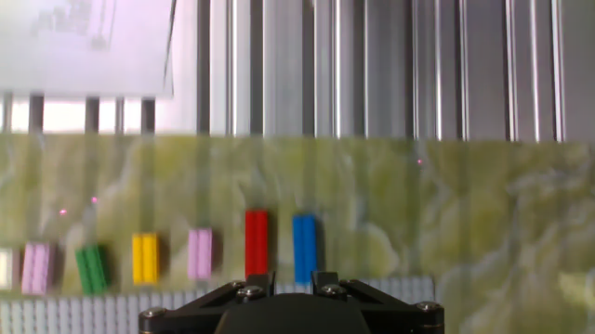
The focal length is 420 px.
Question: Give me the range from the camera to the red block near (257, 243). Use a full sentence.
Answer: Relative to the camera, the red block near (257, 243) sits at a depth of 29.4 centimeters.

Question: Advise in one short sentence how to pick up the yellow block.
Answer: Grip it gently by its two opposite long sides and lift it straight up so you don't bump the blocks beside it.

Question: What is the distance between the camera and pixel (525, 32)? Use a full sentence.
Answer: Pixel (525, 32) is at a depth of 33.1 centimeters.

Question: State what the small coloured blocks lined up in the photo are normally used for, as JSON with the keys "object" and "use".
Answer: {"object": "small coloured blocks", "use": "building or stacking, or practising picking and placing"}

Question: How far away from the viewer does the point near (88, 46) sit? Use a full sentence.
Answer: The range from the camera to the point near (88, 46) is 30.1 centimeters.

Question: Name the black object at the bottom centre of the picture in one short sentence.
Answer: It looks like the robot's or hand-held device's own gripper.

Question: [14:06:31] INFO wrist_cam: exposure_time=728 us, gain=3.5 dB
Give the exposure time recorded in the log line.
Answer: 728 us

